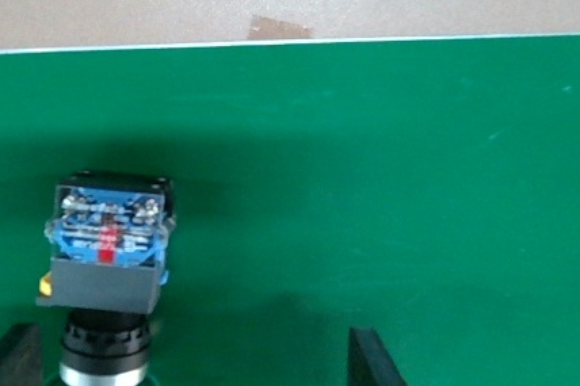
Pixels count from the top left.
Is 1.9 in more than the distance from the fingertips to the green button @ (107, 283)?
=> Yes.
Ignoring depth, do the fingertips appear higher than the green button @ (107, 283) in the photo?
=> No.
